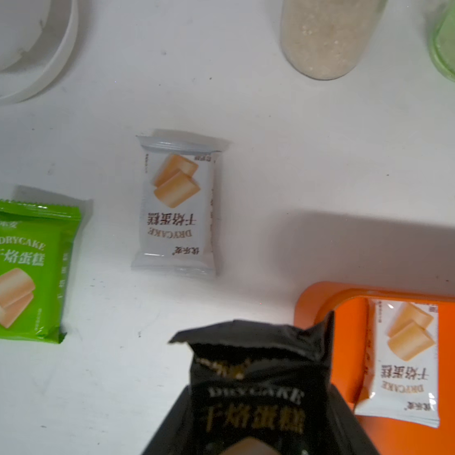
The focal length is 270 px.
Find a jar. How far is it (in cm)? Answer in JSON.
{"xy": [327, 38], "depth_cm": 16.4}
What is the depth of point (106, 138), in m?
0.191
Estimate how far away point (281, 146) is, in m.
0.196
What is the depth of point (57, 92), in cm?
19.2
